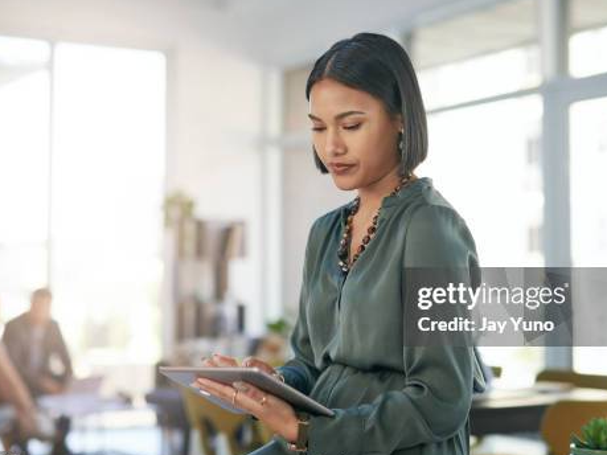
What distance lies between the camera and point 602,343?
178 inches

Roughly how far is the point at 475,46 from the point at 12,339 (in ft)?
14.0

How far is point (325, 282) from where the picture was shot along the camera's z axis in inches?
65.0

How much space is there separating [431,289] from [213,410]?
380 centimetres

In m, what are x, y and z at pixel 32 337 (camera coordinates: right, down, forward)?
(-2.10, 0.85, 8.10)

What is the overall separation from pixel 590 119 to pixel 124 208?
5.00 m

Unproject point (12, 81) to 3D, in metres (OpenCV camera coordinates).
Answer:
(-2.82, -1.42, 10.14)

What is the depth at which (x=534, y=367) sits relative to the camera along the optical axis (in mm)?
7723

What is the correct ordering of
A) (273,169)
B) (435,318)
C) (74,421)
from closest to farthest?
1. (435,318)
2. (74,421)
3. (273,169)

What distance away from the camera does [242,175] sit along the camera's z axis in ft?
35.9

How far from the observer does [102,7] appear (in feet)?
33.3

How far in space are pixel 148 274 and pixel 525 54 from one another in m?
4.61

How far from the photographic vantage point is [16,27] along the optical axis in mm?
9793

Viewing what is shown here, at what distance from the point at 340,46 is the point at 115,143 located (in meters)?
8.95

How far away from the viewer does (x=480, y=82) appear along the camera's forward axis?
26.6 feet

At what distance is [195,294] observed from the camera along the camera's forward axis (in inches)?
405

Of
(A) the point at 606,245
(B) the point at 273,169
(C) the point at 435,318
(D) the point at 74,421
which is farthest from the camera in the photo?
(B) the point at 273,169

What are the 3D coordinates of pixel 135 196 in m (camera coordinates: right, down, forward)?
(-1.67, -0.31, 10.41)

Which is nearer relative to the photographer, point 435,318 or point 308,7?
point 435,318

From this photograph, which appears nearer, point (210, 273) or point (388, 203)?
point (388, 203)

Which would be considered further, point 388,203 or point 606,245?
point 606,245

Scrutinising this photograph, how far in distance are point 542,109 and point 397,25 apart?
1.93 m

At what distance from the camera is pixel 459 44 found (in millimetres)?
8354
